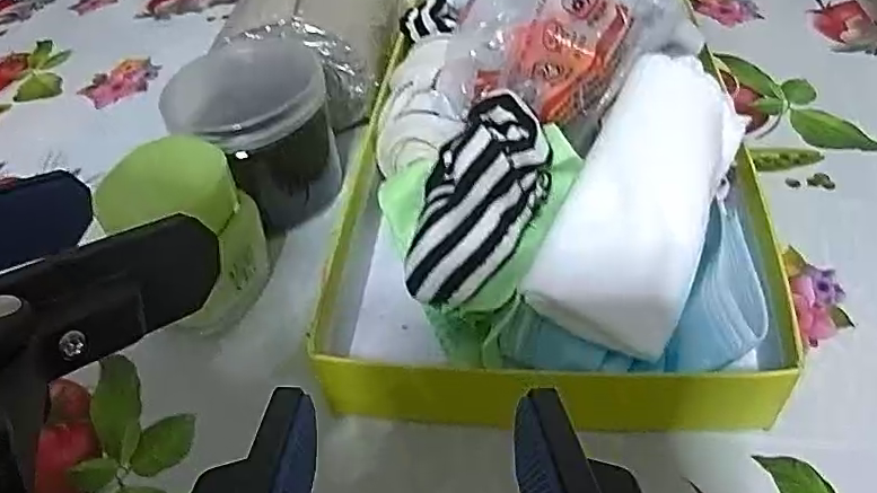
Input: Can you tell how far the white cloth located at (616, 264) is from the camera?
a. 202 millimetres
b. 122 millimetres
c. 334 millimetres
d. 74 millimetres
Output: a
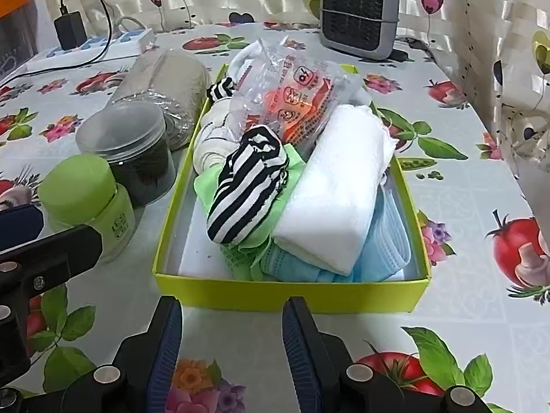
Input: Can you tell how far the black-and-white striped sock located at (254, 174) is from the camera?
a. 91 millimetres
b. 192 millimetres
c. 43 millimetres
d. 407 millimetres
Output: b
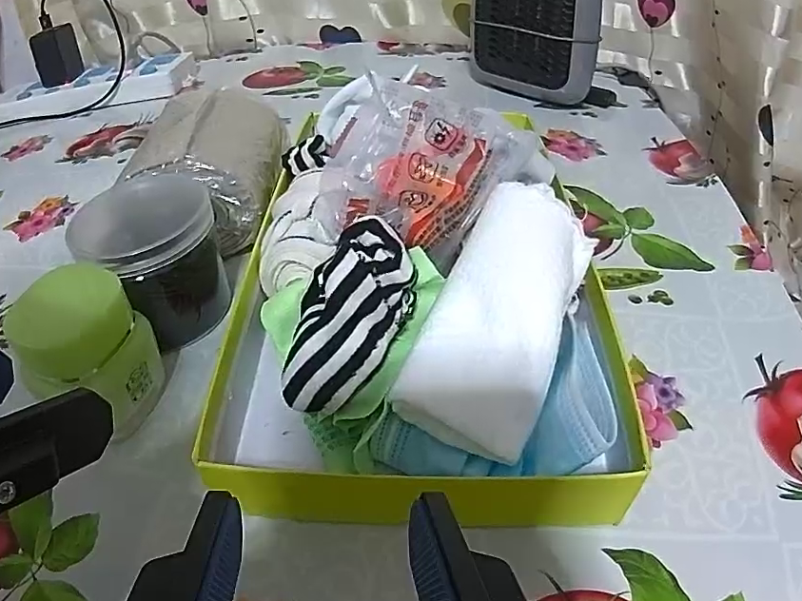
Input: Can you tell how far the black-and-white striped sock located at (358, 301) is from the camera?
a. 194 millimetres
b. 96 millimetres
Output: a
